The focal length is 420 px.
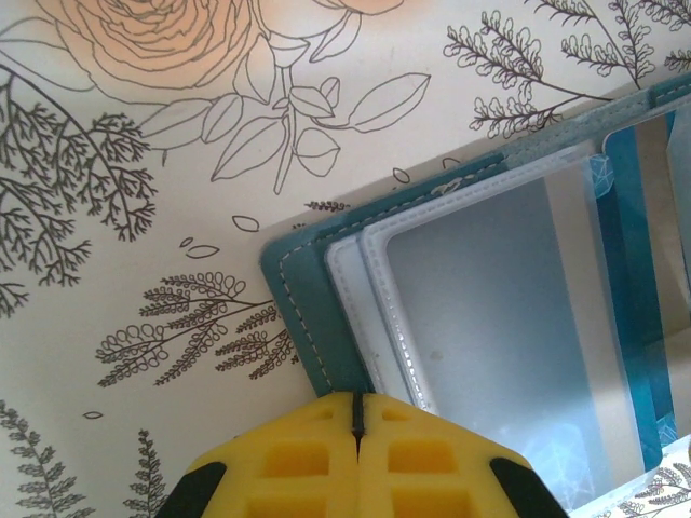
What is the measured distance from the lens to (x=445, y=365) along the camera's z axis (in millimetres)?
94

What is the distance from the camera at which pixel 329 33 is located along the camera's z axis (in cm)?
8.4

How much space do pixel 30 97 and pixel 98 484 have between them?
7.6 centimetres

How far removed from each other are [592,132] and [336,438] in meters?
0.087

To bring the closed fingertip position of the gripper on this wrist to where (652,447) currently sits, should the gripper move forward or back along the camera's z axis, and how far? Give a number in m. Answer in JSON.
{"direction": "forward", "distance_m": 0.018}

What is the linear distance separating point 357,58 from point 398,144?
0.019 meters

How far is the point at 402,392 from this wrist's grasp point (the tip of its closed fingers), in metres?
0.011

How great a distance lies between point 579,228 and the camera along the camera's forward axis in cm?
9.6

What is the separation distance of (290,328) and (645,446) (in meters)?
0.100

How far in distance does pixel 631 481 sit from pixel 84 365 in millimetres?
138

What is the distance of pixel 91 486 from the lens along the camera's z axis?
0.086 m

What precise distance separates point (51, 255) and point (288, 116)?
0.170ft

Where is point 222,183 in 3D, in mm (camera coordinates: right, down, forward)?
(-25, -15, 83)

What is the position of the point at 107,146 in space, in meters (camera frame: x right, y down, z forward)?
(-0.045, -0.021, 0.077)

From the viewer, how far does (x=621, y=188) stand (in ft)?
0.319

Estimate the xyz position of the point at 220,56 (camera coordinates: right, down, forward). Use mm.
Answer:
(-24, -39, 79)

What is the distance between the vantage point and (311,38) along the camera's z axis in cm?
8.3

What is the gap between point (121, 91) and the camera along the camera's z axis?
0.249ft

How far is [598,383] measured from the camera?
0.104 meters

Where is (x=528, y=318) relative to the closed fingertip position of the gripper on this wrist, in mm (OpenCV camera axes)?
(39, -21, 3)

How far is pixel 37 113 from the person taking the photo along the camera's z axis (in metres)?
0.073

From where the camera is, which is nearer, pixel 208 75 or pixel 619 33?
pixel 208 75

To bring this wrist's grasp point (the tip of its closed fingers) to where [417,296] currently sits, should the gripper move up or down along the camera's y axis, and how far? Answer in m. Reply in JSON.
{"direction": "up", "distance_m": 0.027}
